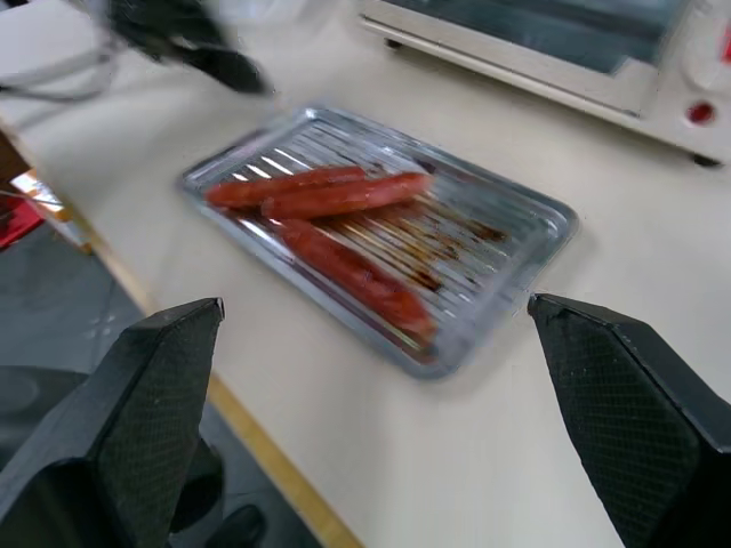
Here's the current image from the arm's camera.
> Camera-wise, the spot at pixel <580, 246> or the spot at pixel <119, 384>, which is closer?
The spot at pixel <119, 384>.
> Which is further into the scene, the spot at pixel <420, 500> or the spot at pixel <416, 232>?
The spot at pixel <416, 232>.
> What distance is the spot at pixel <597, 233> from the camera at?
9.7 inches.
